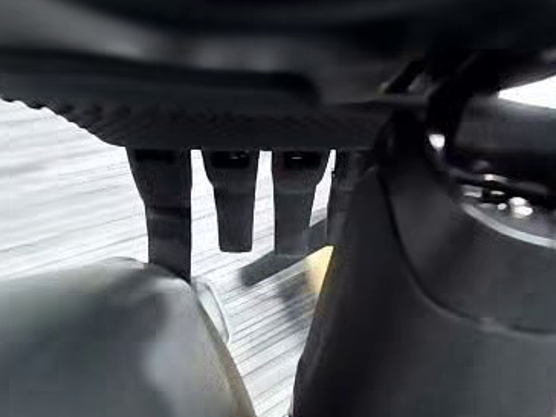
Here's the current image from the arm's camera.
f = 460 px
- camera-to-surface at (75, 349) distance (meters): 0.09
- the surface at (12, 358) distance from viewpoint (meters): 0.08
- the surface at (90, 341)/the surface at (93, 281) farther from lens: surface at (93, 281)
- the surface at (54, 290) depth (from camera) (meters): 0.11
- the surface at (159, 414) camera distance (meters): 0.08
